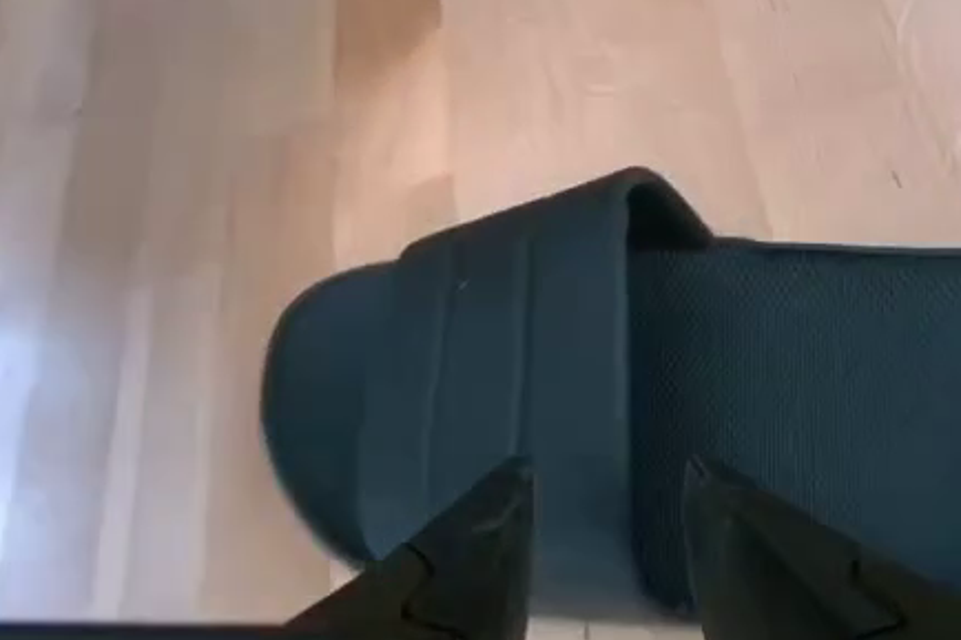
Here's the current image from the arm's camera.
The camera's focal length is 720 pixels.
Is my end effector aligned on the wide strap near column 543, row 379 inside 2.4 centimetres?

Yep.

Approach-axis distance from fingertips to the wide strap near column 543, row 379, please. Use centimetres.

3.6

